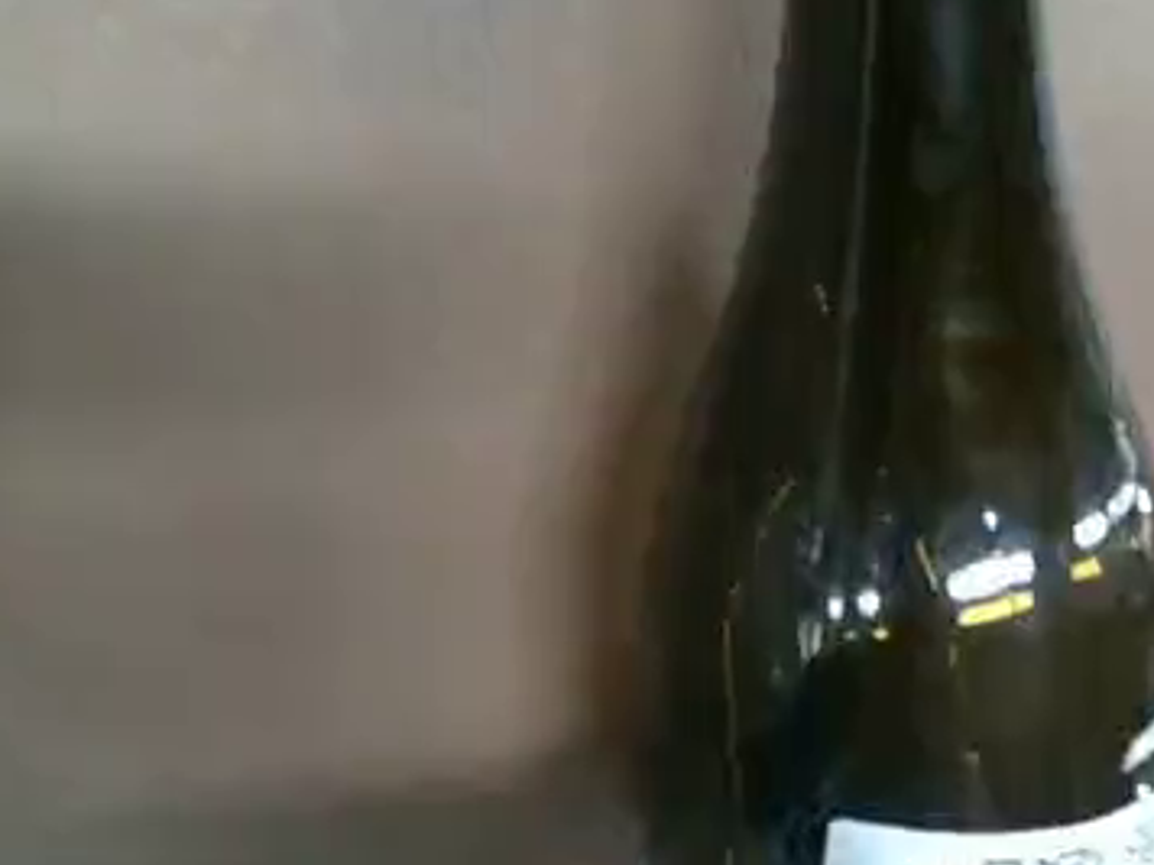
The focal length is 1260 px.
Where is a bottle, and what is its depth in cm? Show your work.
Location: (915, 701)
Edges: (685, 442), (1142, 442)
Apparent size = 1142 - 685 = 457 px
Physical size: about 6.1 cm
Distance from the camera = focal length * physical size / apparent size = 1260 * 6.1 / 457 = 16.8 cm
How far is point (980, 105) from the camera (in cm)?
15.0
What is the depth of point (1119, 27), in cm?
24.0
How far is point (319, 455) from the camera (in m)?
0.18
